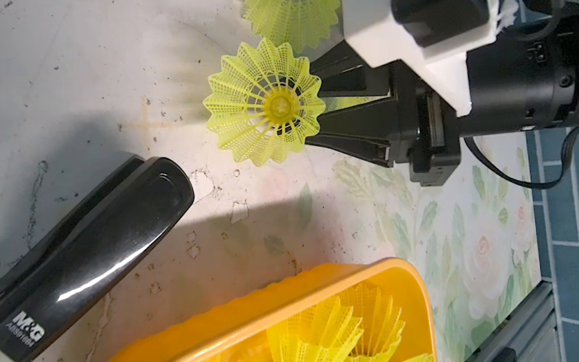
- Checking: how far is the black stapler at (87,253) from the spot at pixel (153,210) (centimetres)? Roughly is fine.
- 3 centimeters.
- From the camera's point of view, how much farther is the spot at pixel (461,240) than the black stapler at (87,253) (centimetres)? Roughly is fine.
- 33 centimeters.
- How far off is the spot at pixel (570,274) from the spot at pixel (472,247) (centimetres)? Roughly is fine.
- 31 centimeters.
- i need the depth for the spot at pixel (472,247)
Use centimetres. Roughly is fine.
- 51 centimeters.
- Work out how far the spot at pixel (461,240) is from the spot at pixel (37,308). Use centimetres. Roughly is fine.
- 46 centimeters.
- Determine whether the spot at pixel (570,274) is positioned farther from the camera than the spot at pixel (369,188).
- Yes.
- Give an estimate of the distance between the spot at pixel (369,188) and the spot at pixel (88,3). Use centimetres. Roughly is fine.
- 27 centimeters.
